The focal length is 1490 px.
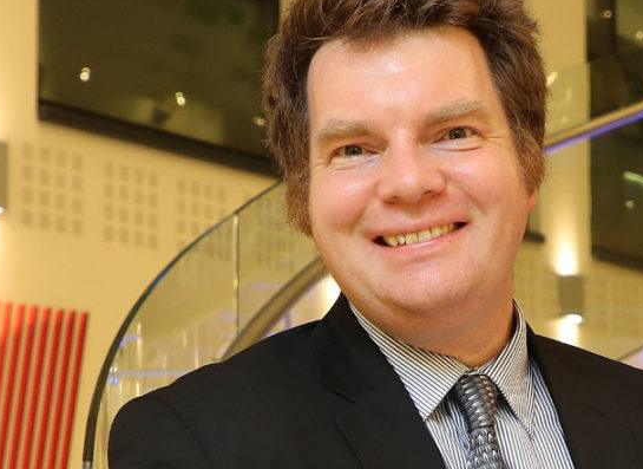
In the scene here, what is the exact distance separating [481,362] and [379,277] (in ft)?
0.66

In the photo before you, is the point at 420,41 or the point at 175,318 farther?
the point at 175,318

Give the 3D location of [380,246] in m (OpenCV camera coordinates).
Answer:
(0.07, 0.01, 1.76)

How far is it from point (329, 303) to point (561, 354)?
4129mm

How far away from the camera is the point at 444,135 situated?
1756mm

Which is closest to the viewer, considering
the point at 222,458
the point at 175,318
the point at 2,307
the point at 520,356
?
the point at 222,458

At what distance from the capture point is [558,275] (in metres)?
7.25

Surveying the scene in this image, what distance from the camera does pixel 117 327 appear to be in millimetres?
8145

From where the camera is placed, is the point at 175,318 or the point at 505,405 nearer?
the point at 505,405

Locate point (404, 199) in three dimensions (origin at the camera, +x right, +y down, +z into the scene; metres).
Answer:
(0.10, -0.04, 1.72)

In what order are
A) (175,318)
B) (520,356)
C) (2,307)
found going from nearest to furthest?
(520,356), (175,318), (2,307)

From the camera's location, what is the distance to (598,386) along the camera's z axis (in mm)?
2000

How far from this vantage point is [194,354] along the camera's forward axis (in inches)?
248

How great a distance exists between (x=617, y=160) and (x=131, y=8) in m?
3.01

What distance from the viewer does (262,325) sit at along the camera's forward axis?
20.6 feet

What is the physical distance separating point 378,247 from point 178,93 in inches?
280

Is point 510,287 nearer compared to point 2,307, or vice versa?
point 510,287

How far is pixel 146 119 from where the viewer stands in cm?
849

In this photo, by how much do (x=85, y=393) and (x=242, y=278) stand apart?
1794 millimetres

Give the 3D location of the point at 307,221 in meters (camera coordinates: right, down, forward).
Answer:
(-0.02, -0.02, 1.94)

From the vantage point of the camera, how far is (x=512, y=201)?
1797 mm

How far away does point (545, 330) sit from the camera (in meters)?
6.98

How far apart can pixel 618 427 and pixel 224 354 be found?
169 inches
